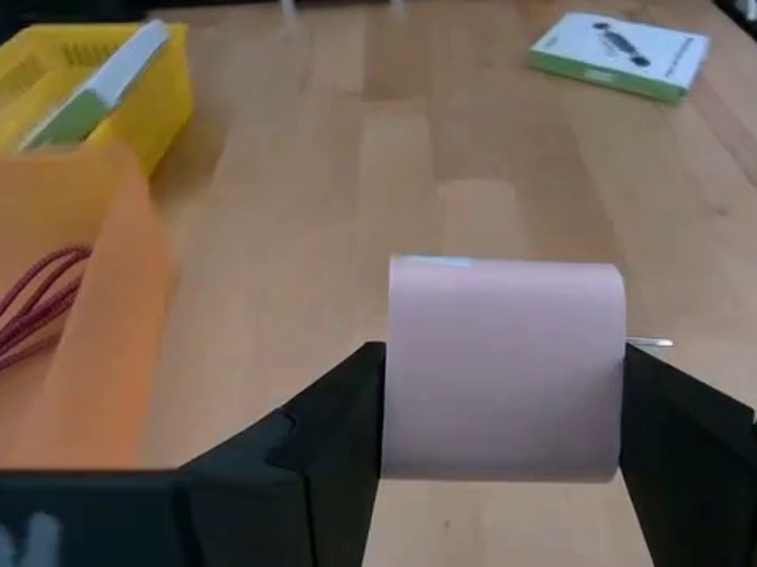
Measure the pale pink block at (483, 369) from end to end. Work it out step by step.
Actual span ≈ 4.0 cm
Opposite edges: (387, 366), (620, 375)
Span in the image = √((620 - 387)² + (375 - 366)²) = 233 px
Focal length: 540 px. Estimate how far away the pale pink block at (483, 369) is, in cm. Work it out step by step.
Depth = focal length · actual span / span in the image = 540 · 4.0 / 233 = 9.3 cm
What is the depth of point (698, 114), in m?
0.37
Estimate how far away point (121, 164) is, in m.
0.25
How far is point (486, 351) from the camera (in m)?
0.09
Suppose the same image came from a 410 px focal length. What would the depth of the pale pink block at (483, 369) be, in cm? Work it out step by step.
Depth = focal length · actual span / span in the image = 410 · 4.0 / 233 = 7.0 cm
